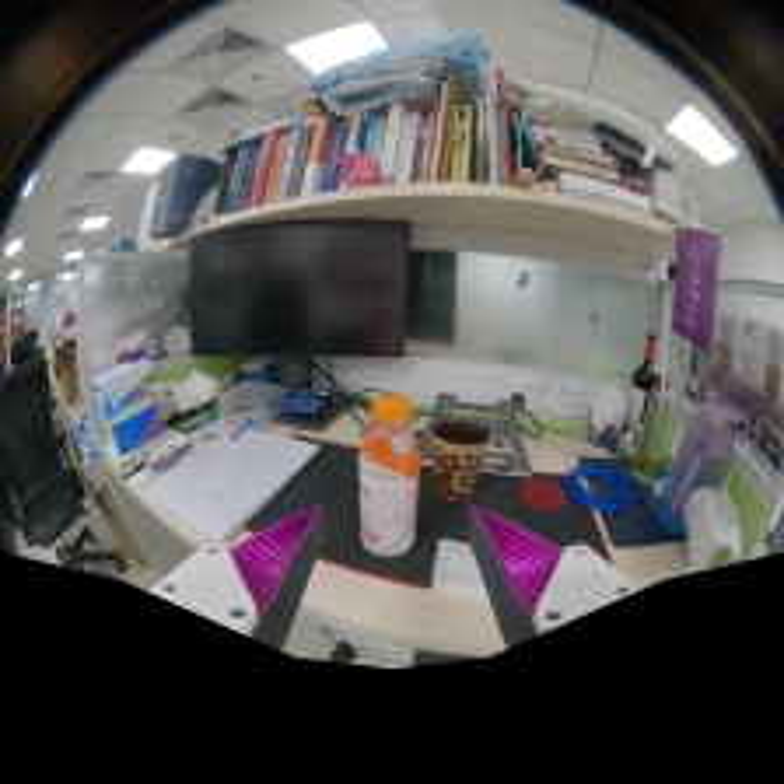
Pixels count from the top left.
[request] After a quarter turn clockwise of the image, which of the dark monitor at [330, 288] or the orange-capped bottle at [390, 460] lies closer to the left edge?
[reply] the orange-capped bottle
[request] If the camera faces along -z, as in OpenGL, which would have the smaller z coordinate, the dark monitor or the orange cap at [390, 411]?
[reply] the dark monitor
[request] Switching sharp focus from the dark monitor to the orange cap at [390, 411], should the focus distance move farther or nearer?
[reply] nearer
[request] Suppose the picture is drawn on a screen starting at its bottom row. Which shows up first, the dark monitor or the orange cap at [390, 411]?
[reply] the orange cap
